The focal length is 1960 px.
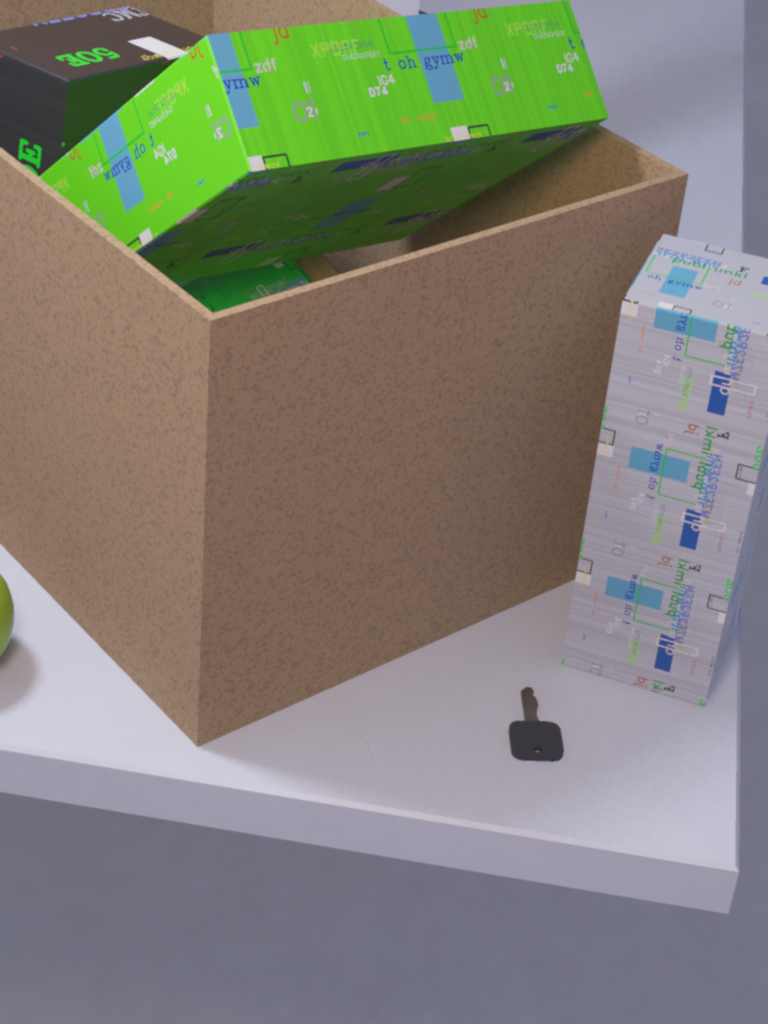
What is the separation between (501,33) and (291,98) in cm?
12.5

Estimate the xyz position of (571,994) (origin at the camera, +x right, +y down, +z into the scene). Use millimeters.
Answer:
(179, 461, 1870)

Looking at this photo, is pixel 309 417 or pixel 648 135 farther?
pixel 648 135

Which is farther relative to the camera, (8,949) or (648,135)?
(8,949)

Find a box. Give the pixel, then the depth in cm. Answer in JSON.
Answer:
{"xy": [329, 134], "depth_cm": 79.6}

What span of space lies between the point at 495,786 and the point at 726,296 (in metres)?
0.237

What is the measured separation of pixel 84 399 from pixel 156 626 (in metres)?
0.105

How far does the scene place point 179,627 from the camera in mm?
852

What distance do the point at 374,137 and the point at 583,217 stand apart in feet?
0.347

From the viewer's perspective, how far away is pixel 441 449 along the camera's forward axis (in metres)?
0.877

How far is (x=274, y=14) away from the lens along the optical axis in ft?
3.609

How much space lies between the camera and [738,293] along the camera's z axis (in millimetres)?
837

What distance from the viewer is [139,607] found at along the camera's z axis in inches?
34.58

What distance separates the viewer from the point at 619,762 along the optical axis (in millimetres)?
889

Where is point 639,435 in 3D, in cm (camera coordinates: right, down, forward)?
(11.2, -3.4, 85.8)

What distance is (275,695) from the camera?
892 millimetres

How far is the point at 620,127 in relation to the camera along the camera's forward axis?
145.7 centimetres
